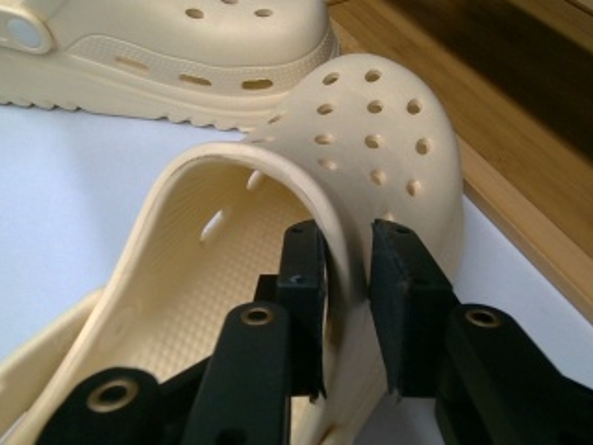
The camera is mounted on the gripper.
closest to cam between pixel column 164, row 65 and pixel column 45, row 115? Format: JSON
Answer: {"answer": "pixel column 164, row 65"}
closest to cam between pixel column 351, row 349 and pixel column 464, row 132? Format: JSON
Answer: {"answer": "pixel column 351, row 349"}
closest to cam between pixel column 143, row 63 and pixel column 236, row 410? Format: JSON
Answer: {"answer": "pixel column 236, row 410"}
Estimate depth: pixel column 543, row 267. Answer in centimetres. Format: JSON
Answer: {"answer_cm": 19.1}
Determine the distance from pixel column 143, row 63 to pixel column 543, row 267. Answer in centimetres. Format: JSON
Answer: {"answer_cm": 23.8}
Please determine how far apart pixel column 351, row 349 and pixel column 45, row 115 are. Answer in centimetres. Format: JSON
Answer: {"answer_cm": 26.8}
If you measured straight from pixel column 464, row 132 to pixel column 164, row 65 with a ruler, what would you get, in centimetres? Format: JSON
Answer: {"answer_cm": 18.0}
